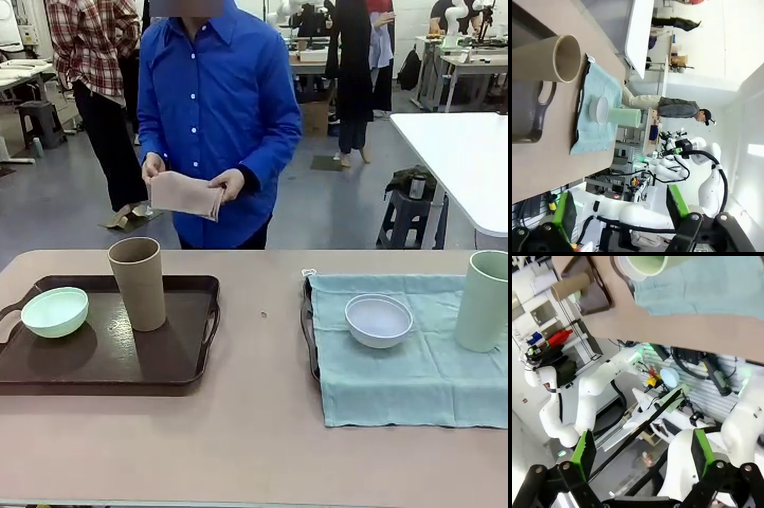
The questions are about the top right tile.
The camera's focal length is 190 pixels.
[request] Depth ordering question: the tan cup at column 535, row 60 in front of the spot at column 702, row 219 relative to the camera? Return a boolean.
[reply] false
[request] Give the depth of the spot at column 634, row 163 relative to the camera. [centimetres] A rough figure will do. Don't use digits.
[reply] two hundred forty-four centimetres
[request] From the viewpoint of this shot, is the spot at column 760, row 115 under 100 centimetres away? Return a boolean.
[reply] false
